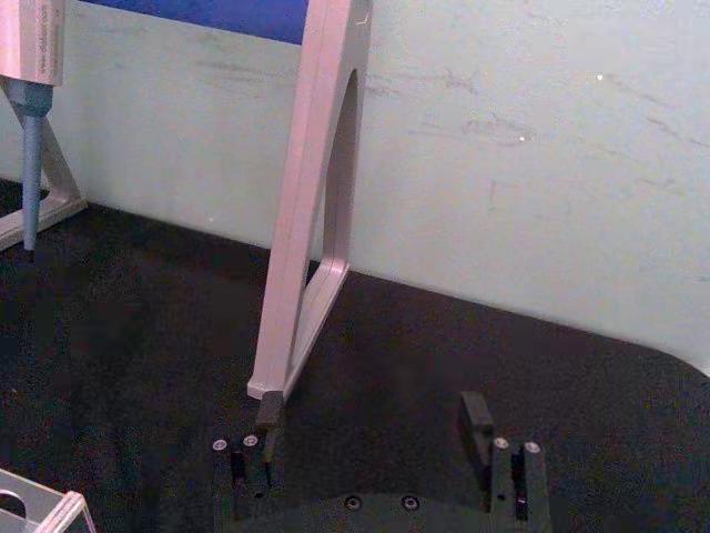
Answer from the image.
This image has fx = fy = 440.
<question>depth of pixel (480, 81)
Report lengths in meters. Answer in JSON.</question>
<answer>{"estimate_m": 0.322}</answer>
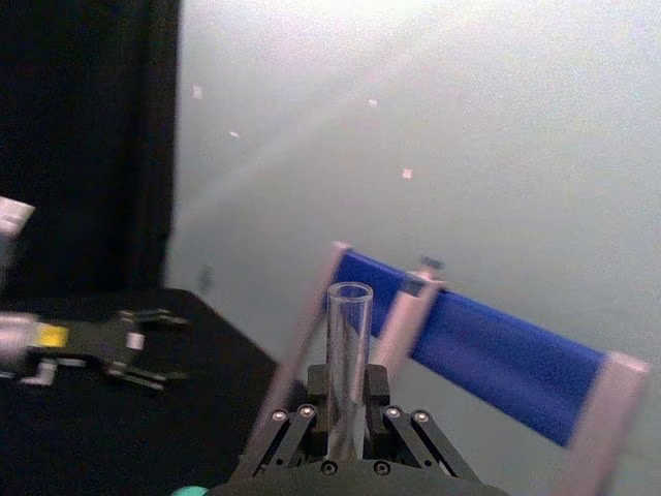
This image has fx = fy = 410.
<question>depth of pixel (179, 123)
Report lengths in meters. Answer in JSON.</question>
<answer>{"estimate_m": 0.975}</answer>
